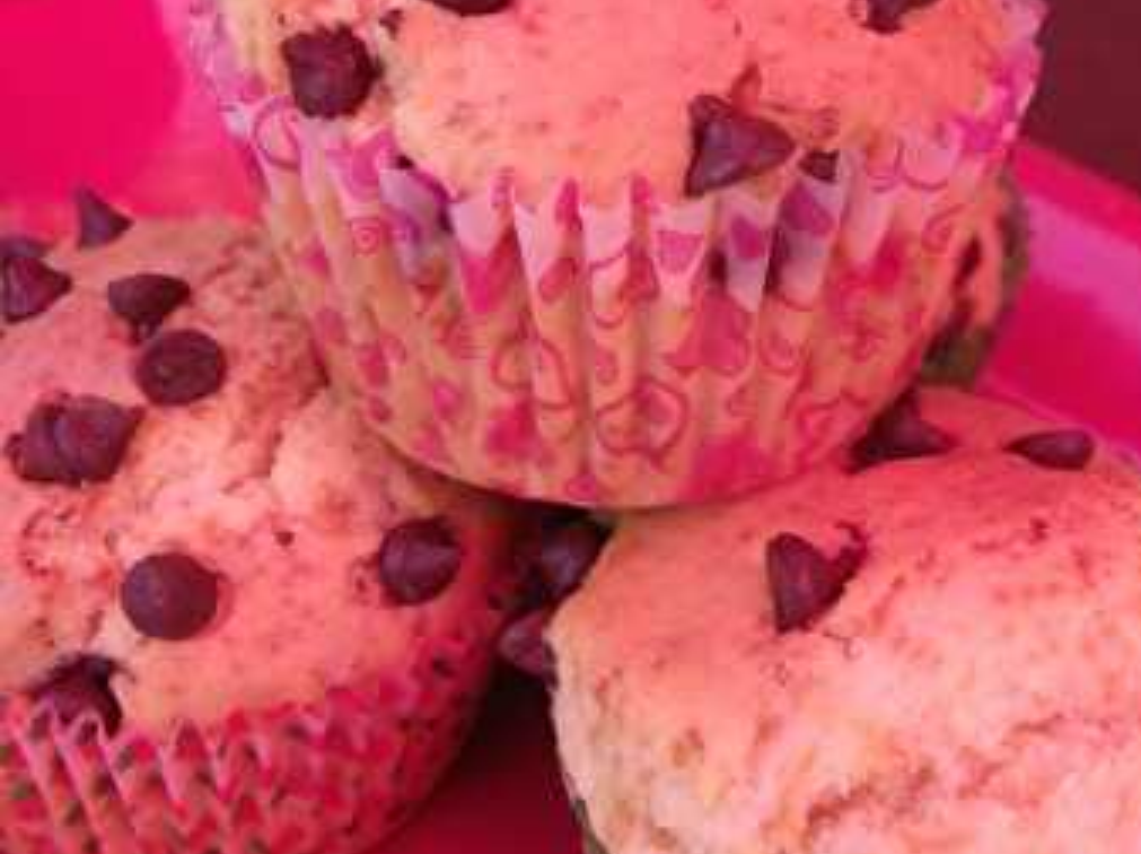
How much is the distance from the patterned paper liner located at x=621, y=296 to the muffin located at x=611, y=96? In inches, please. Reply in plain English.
~0.8 inches
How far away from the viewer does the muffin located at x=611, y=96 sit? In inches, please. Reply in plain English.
That's 9.6 inches.
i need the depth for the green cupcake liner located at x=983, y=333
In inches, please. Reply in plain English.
Somewhere near 12.2 inches.
